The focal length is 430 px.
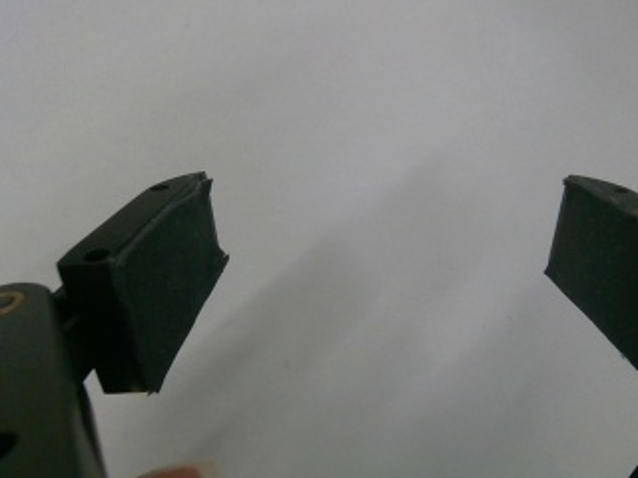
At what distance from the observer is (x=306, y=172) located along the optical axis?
15.7 centimetres

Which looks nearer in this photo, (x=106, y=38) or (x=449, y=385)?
(x=449, y=385)

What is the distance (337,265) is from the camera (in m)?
0.146

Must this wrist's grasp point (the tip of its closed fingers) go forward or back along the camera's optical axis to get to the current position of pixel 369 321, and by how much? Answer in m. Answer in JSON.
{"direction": "forward", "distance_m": 0.033}

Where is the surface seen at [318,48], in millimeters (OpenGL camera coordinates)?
(0, 77, -176)

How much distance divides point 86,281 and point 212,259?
3.4cm

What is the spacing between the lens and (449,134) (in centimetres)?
16.7

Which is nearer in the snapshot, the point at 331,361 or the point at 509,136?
the point at 331,361

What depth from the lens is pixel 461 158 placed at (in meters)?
0.163

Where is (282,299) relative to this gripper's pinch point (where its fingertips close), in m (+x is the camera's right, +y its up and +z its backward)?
(-0.027, -0.024, -0.034)

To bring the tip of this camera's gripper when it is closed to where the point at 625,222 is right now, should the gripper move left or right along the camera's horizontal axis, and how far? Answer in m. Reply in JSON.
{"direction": "right", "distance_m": 0.042}

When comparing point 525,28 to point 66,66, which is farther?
point 525,28

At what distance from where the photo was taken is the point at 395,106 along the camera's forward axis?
0.555 ft

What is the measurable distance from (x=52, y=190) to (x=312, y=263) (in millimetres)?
87

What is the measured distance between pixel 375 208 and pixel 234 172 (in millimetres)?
51

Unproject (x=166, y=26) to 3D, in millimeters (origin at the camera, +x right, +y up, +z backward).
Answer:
(-59, 83, -174)

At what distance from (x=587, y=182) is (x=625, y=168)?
0.351 ft

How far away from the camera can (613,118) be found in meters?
0.175

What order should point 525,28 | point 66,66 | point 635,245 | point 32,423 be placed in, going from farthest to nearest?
point 525,28 > point 66,66 > point 635,245 > point 32,423

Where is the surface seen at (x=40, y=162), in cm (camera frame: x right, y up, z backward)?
(-9.1, 2.5, -15.2)

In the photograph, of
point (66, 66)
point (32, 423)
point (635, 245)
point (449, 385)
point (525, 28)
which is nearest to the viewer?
point (32, 423)

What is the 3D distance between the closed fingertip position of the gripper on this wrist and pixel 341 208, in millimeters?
47

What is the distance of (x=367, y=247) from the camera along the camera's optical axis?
14.8 cm

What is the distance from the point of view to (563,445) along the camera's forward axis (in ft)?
0.426

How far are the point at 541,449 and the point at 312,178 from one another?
117mm

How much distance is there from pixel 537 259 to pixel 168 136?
0.458 ft

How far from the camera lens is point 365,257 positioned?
0.482ft
